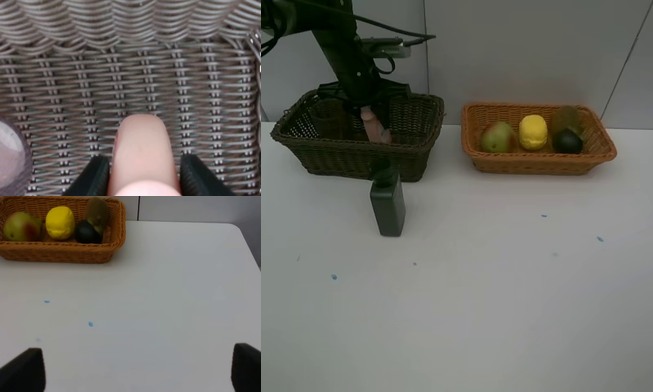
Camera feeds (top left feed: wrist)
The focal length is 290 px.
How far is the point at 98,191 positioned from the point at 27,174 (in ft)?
0.36

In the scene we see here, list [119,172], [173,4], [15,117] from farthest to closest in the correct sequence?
1. [15,117]
2. [173,4]
3. [119,172]

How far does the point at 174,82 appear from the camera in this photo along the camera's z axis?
188mm

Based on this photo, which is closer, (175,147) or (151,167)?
(151,167)

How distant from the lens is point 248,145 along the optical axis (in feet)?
0.64

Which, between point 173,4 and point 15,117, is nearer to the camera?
point 173,4

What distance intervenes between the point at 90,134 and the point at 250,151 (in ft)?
0.35

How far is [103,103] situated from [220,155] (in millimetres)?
86

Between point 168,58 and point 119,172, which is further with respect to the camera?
point 168,58

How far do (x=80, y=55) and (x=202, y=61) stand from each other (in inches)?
3.08

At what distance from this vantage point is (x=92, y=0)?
0.448 ft

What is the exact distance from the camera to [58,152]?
18.7 centimetres

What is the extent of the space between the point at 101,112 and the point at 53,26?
0.06 metres

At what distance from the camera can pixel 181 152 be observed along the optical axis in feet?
0.63

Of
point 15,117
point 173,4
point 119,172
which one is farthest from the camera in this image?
point 15,117

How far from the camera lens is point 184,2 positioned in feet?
0.48

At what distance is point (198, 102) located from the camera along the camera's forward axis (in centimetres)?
19.0

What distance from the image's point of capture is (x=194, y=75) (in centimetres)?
18.7

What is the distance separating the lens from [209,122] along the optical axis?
0.19 m

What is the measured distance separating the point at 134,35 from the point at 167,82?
1.48 inches

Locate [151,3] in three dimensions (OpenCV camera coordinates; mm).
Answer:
(11, -47, 143)

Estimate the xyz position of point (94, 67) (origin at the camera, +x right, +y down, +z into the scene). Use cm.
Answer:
(-2.3, -2.0, 18.3)

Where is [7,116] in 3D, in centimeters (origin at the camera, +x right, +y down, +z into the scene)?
(-7.6, 1.1, 18.2)
